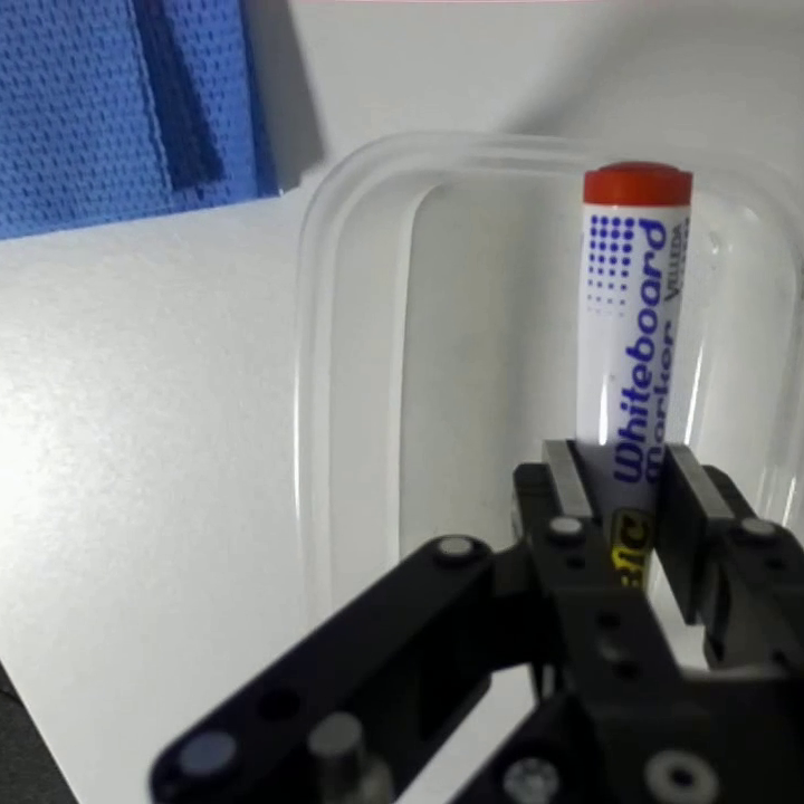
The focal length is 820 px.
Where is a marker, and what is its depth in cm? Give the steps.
Position in the image: (634, 191)
Opposite edges: (578, 371), (671, 377)
Apparent span = sqrt((671 - 578)^2 + (377 - 371)^2) = 93 px
True span: about 1.7 cm
Depth = focal length * true span / apparent span = 820 * 1.7 / 93 = 15.0 cm
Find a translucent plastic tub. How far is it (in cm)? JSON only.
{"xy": [440, 243], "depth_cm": 22.7}
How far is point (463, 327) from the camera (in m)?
0.235
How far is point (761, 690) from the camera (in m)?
0.099
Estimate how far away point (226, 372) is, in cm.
24.7
